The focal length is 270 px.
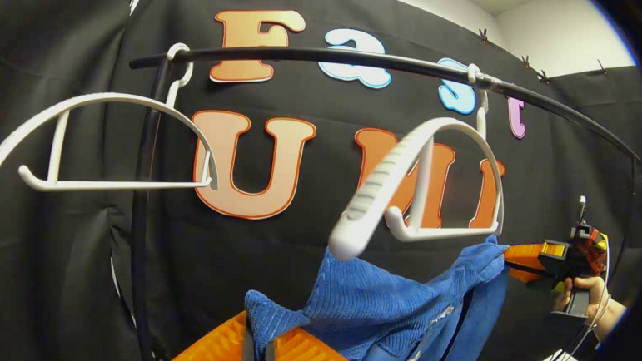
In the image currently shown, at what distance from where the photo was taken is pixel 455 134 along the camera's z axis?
76.5 centimetres

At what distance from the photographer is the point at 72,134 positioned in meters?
0.377

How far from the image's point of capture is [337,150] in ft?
2.234

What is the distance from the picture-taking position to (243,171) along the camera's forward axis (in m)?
0.640

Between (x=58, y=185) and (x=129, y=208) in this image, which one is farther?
(x=129, y=208)

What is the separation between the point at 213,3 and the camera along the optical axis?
0.590 metres

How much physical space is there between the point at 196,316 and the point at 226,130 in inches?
26.37

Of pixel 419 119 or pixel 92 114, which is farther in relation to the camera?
pixel 419 119

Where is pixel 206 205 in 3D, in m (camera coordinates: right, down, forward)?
(-0.296, 0.073, 0.640)

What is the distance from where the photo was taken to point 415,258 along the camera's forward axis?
744mm

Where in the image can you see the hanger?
(421, 188)

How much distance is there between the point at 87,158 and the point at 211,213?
365mm

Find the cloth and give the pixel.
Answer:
(397, 304)

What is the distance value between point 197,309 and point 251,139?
623 millimetres

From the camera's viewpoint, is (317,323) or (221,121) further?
(221,121)

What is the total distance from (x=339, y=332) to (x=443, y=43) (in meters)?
1.048

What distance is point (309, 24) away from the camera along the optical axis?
0.671 m

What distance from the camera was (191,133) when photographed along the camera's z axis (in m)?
0.619

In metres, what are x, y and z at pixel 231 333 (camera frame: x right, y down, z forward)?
(-0.039, 0.085, 0.103)
